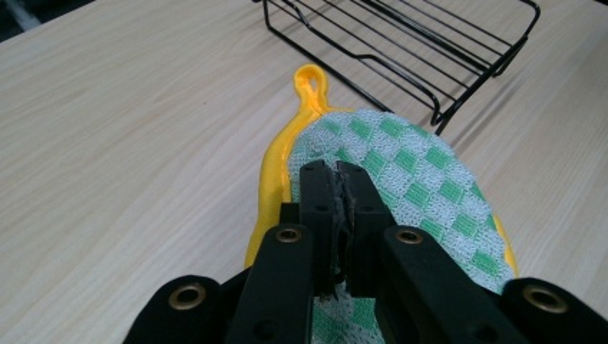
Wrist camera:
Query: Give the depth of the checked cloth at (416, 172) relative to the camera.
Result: about 138 mm
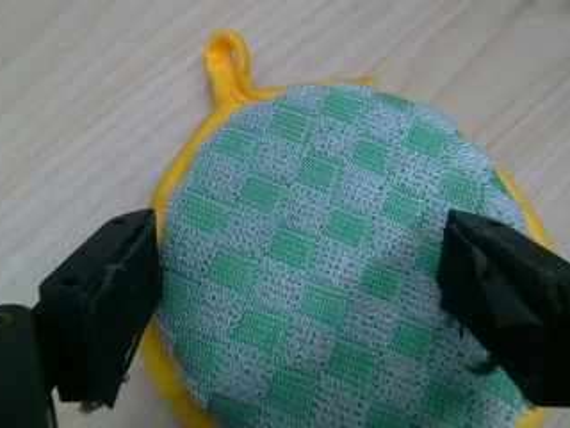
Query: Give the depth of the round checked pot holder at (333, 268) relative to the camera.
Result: about 101 mm
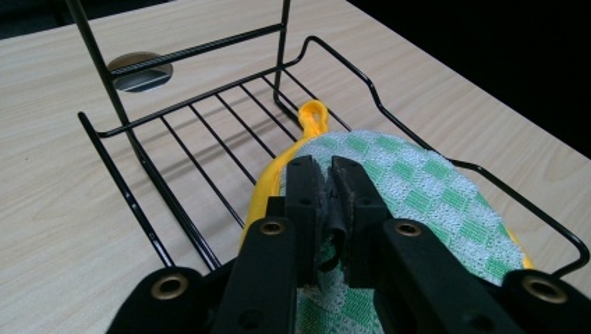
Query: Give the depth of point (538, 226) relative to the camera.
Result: about 202 mm
